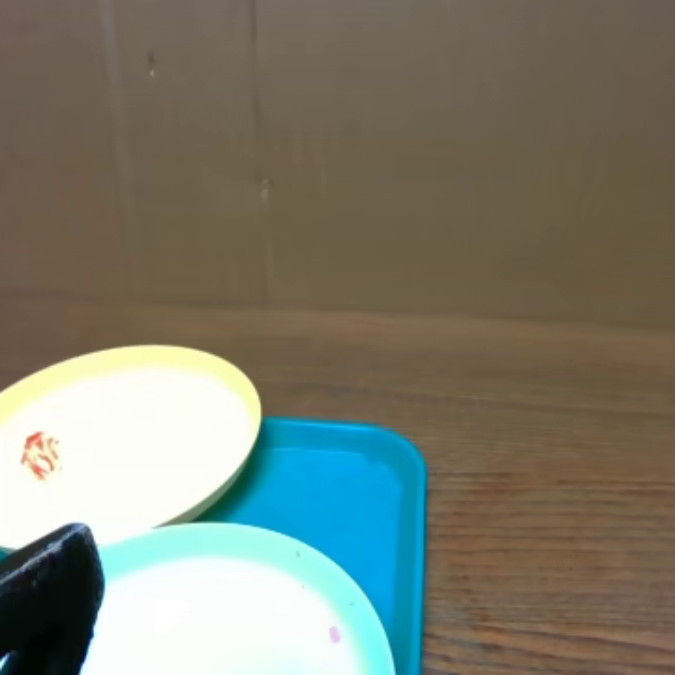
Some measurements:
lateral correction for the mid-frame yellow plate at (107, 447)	Left 7.3 inches
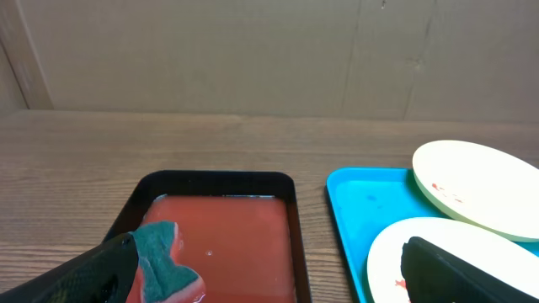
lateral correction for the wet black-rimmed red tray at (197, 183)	Left 3.7 inches
